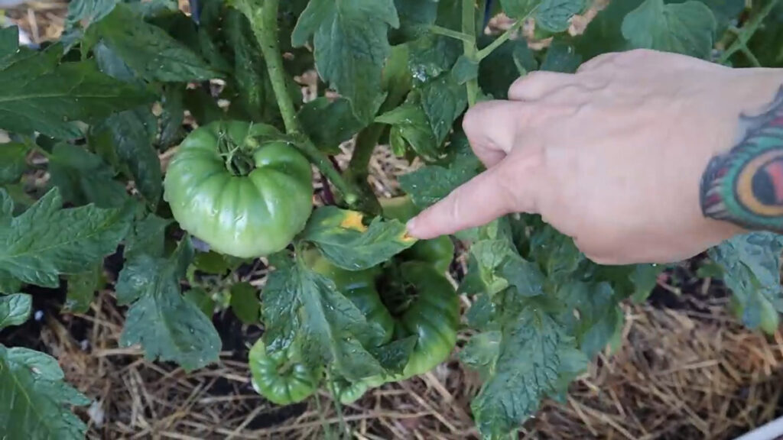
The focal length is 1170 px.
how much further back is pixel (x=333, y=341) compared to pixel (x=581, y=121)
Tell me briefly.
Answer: 10.0 centimeters behind.
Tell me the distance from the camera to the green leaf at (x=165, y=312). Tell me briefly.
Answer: The green leaf at (x=165, y=312) sits about 64.3 centimeters away.
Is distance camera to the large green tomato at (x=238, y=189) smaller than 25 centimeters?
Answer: no
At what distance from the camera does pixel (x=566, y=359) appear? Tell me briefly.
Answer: Pixel (x=566, y=359) sits about 62.7 centimeters away.
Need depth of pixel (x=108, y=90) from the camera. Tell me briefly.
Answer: Approximately 61.5 centimeters.
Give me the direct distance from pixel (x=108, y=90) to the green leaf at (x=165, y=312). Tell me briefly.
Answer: That's roughly 12.4 centimeters.
